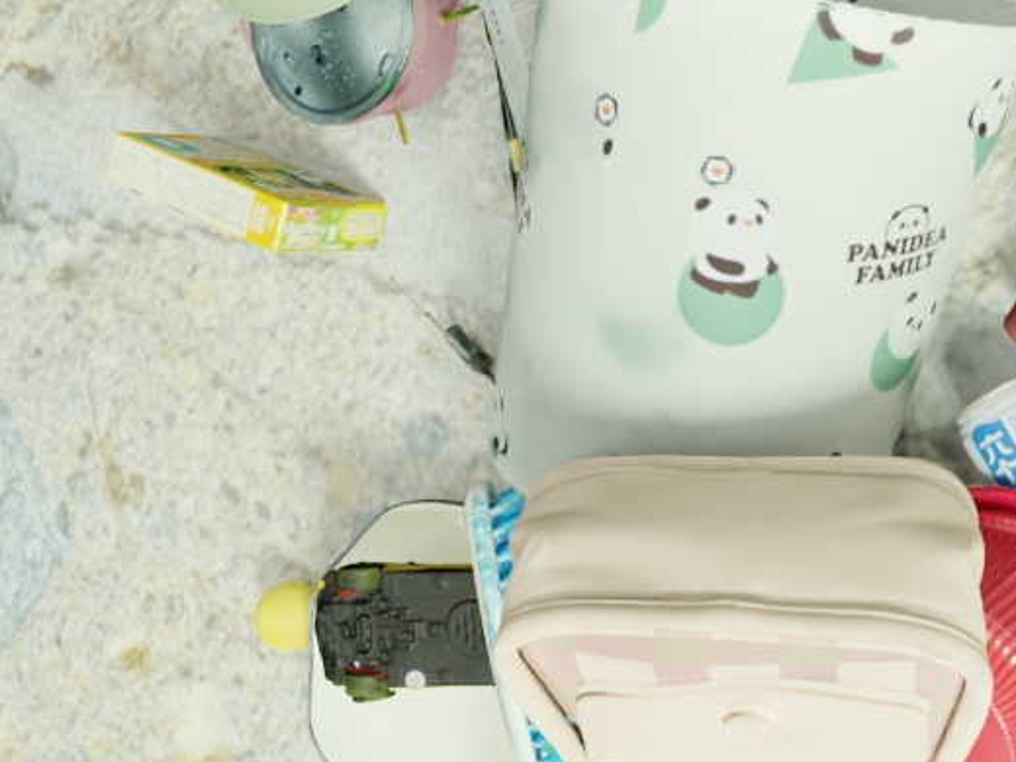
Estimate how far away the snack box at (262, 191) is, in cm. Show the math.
Edges: (110, 142), (378, 244)
Real size ≈ 16.6 cm
Size in pixels = √((378 − 110)² + (244 − 142)²) = 287 px
Focal length ≈ 1800 px
Distance from the camera = focal length × real size / size in pixels = 1800 × 16.6 / 287 = 104.1 cm
